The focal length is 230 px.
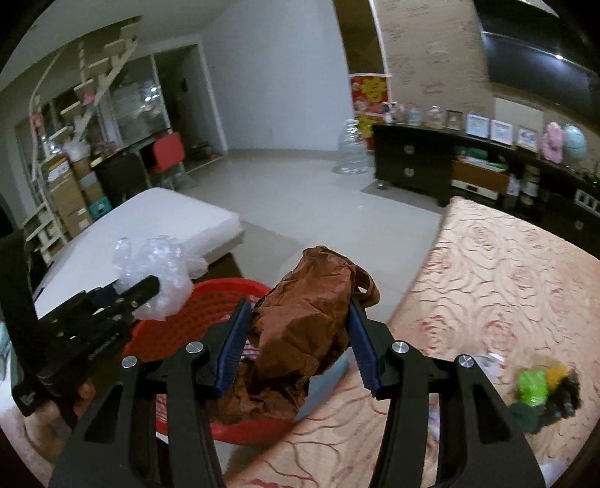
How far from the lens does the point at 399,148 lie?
116.6cm

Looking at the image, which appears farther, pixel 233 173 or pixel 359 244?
pixel 233 173

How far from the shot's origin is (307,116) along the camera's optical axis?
79.91 inches

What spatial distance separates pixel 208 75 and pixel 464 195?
365.2 centimetres

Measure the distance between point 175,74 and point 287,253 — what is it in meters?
4.598

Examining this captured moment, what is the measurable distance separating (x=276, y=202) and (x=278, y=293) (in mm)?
1485

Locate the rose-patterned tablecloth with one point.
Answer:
[506,282]

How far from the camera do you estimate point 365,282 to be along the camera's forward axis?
5.01 inches

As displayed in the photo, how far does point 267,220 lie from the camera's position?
4.517ft

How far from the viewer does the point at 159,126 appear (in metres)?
2.594

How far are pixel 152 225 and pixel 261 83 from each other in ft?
7.877

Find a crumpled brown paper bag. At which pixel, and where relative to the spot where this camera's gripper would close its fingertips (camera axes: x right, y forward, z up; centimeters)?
[304,323], offset (0.2, -3.1, 0.3)

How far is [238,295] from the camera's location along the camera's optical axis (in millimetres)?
291

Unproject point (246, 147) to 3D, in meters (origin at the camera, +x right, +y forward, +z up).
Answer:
(-0.726, 3.004, 1.420)

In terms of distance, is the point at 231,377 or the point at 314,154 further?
the point at 314,154

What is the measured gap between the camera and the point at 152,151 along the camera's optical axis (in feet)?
5.796

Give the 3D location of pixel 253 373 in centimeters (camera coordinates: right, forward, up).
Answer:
(-2.1, 9.7, -6.0)

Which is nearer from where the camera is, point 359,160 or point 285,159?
point 359,160

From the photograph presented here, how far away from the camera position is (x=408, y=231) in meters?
1.051
